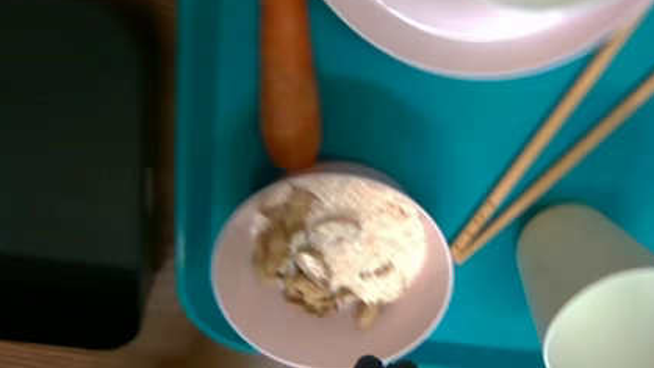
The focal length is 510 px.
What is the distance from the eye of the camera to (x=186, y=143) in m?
0.264

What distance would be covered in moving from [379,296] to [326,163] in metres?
0.085

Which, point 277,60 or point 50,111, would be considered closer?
point 277,60

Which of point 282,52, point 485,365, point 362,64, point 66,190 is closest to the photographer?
point 282,52

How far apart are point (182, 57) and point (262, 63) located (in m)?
0.038

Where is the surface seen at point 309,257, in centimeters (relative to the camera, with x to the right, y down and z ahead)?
(-0.9, 3.9, 27.5)

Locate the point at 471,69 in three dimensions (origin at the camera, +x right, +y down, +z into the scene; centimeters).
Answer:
(6.7, -5.3, 23.2)

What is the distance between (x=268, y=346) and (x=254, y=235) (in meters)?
0.060

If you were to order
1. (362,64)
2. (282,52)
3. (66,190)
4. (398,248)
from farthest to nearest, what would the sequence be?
(66,190), (398,248), (362,64), (282,52)

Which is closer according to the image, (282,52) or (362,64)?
(282,52)

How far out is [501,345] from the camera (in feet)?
1.084

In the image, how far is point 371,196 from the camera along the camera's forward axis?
26.2 cm

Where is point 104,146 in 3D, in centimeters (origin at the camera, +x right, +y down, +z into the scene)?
(-11.7, -2.0, 28.5)

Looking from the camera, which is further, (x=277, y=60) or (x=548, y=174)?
(x=548, y=174)

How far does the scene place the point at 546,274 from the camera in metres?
0.238

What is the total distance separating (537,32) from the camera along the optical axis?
0.766 ft

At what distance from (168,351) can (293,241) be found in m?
0.138

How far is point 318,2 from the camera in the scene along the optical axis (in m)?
0.244

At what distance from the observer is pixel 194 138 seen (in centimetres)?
26.7

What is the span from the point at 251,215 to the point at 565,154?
17.2cm

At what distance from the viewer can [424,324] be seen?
0.875ft

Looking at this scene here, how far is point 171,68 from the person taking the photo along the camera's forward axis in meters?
0.265

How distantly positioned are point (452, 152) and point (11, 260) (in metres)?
0.264
